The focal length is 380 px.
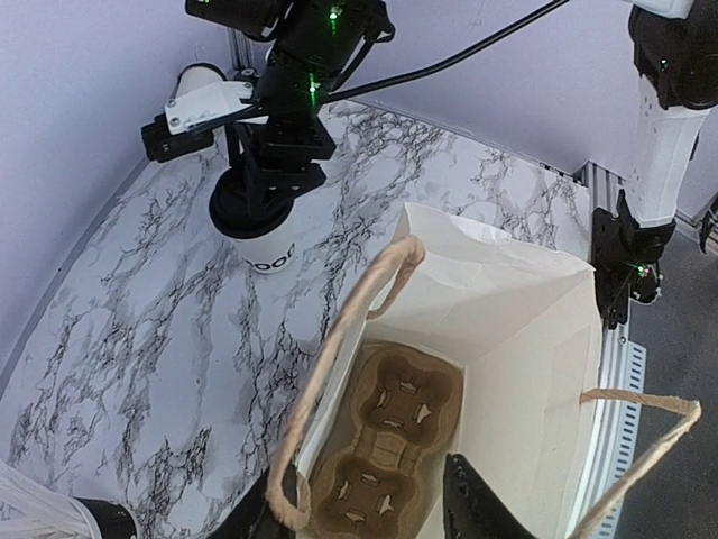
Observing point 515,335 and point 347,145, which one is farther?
point 347,145

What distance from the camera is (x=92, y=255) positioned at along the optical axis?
1.502 feet

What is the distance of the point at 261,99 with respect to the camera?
0.258m

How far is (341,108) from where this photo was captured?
0.609 m

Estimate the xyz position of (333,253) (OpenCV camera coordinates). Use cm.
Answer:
(-4.1, -3.0, 47.9)

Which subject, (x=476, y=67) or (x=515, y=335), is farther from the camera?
(x=476, y=67)

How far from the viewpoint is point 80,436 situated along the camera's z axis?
34.7 cm

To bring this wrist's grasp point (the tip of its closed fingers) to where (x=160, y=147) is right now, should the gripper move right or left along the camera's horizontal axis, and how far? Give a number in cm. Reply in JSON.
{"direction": "left", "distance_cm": 14.6}

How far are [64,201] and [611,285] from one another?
81.4cm

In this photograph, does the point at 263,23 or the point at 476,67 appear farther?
the point at 476,67

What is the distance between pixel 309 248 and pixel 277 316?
98 mm

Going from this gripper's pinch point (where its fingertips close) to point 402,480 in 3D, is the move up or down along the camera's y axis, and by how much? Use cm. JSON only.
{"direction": "down", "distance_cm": 14.4}

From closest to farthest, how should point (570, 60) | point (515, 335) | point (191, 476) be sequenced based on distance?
point (515, 335) < point (191, 476) < point (570, 60)

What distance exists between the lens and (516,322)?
10.06 inches

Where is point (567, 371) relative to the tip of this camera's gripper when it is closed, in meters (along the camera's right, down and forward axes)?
(0.109, -0.002, 0.091)

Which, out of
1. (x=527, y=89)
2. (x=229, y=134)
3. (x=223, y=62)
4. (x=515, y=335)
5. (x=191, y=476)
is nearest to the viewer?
(x=515, y=335)

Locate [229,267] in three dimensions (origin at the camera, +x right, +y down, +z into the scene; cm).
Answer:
(-17.4, -1.2, 46.2)

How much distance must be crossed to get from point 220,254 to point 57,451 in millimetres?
347

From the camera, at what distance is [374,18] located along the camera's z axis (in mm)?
210

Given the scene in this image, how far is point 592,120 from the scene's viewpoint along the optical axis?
53.4 centimetres

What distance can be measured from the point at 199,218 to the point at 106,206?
7.15 inches

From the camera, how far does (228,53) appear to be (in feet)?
2.116

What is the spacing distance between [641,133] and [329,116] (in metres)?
0.473

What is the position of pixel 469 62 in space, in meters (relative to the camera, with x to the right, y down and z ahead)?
(0.172, -0.356, 0.545)

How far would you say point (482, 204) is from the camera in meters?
0.530

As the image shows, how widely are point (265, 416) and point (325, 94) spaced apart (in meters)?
0.323

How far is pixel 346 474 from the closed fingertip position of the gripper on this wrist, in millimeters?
285
